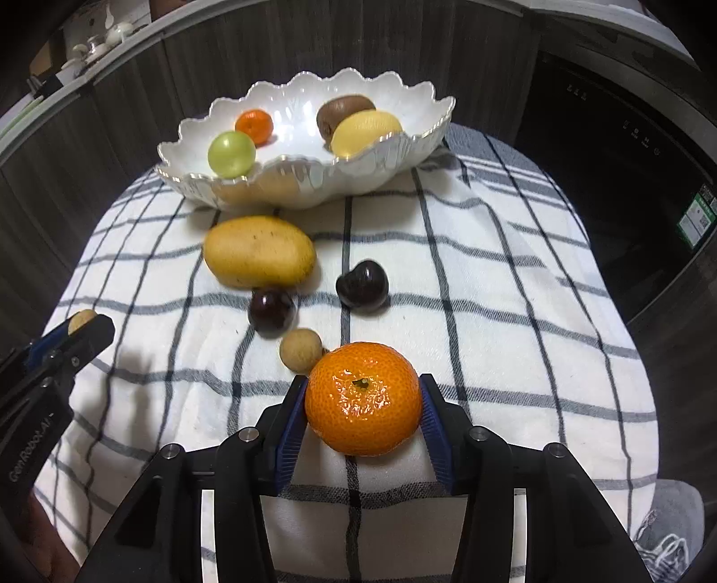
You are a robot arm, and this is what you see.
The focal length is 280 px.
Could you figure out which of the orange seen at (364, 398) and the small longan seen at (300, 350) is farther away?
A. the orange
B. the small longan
B
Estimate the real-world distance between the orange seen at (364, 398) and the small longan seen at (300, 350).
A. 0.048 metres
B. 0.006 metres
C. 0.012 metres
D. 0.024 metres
A
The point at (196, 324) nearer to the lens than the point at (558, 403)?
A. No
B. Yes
A
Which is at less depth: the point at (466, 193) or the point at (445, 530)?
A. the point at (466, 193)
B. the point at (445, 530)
B
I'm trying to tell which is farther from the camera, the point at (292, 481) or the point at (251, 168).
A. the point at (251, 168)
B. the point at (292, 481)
A
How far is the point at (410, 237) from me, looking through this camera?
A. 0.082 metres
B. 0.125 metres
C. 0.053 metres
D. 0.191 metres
D
